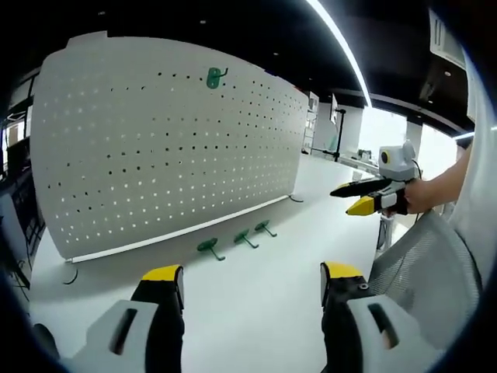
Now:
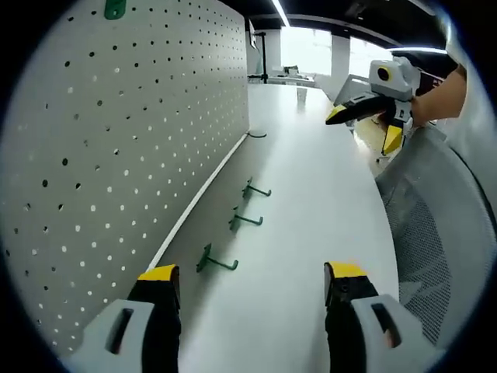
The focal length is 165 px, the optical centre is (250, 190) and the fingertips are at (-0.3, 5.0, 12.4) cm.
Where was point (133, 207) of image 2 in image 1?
[173, 196]
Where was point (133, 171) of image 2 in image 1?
[185, 177]
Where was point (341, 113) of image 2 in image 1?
[344, 189]
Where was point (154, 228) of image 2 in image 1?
[179, 217]
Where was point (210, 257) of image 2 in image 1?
[211, 248]
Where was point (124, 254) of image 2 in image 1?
[151, 216]
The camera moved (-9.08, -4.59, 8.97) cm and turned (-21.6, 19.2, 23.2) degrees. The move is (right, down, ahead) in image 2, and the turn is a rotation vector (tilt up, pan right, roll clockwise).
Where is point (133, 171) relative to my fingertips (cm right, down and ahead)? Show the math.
Same point in image 1: (185, 177)
Lens distortion: too large to triangulate
Estimated depth ≈ 14.1 cm
Right of the camera ≈ -12.4 cm
Down from the camera ≈ -2.0 cm
From the fingertips = (right, down, depth) − fingertips = (-12.4, -2.0, 14.1) − (-0.3, 5.0, 12.4) = (-12.1, -7.0, 1.7) cm
Would the fingertips close on that exact spot? no
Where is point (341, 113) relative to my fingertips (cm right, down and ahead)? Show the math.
Same point in image 1: (344, 189)
Lens distortion: noticeable, but triangulation still works here
Corrected for the turn = (344, 189) rotated by (21.6, -19.2, -23.2) degrees = (267, 102)
Disparity in x = 267 − 341 = -74 px
Pixels from centre = 267 − 250 = 17 px
Depth = (focal length × move right − pixels from centre × move ahead) / disparity = (165 × (-9.08) − 17 × 8.97) / (-74) = (-1498.2 − 152.49) / (-74) = -1650.69 / (-74) = 22.3 cm
Right of the camera ≈ 15.2 cm
Down from the camera ≈ -12.7 cm
From the fingertips = (right, down, depth) − fingertips = (15.2, -12.7, 22.3) − (-0.3, 5.0, 12.4) = (15.5, -17.7, 9.9) cm
Would the fingertips close on that exact spot? no
